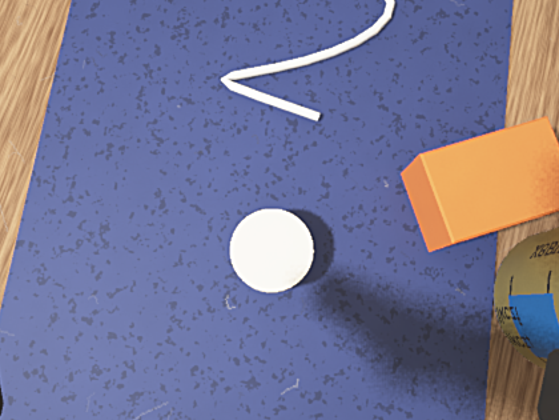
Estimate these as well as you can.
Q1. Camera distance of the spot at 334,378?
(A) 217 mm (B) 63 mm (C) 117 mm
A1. (A) 217 mm

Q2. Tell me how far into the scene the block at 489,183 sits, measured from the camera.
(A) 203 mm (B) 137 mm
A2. (A) 203 mm

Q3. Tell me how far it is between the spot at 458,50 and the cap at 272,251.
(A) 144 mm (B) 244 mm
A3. (A) 144 mm

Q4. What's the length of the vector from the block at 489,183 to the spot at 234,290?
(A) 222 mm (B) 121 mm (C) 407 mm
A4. (B) 121 mm

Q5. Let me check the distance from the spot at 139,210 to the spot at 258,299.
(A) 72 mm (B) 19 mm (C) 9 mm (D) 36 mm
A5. (A) 72 mm

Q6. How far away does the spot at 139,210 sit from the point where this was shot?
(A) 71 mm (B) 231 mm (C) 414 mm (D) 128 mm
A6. (B) 231 mm

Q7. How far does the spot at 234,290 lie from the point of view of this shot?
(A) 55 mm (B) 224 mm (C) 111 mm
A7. (B) 224 mm

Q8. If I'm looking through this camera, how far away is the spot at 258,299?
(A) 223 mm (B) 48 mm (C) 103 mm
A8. (A) 223 mm

